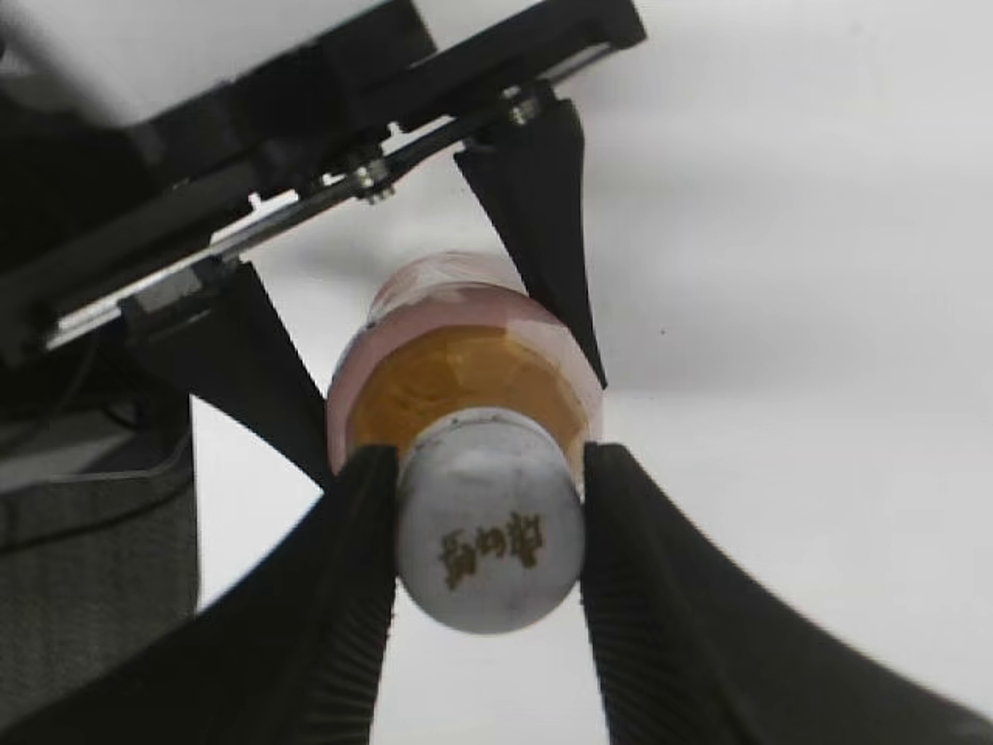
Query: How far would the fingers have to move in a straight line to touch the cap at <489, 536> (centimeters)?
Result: 1.6
